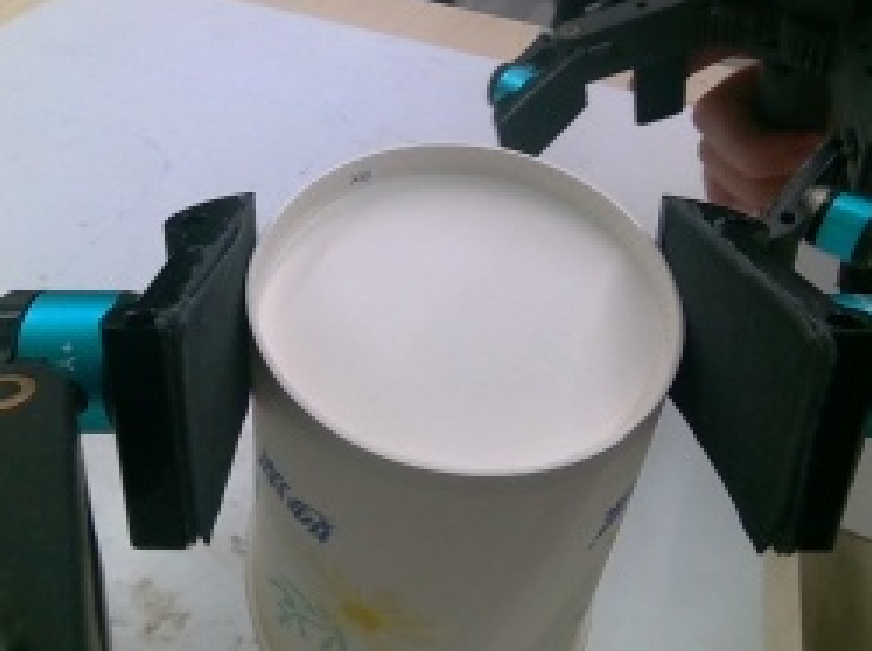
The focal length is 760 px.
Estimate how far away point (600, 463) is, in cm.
8.3
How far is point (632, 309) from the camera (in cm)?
9.6
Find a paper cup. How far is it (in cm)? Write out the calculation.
Position in the image: (467, 316)
Endpoints: (257, 405), (660, 405)
Size in pixels = 660 - 257 = 403 px
Actual size ≈ 4.6 cm
Depth = focal length * actual size / size in pixels = 760 * 4.6 / 403 = 8.7 cm
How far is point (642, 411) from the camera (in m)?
0.09
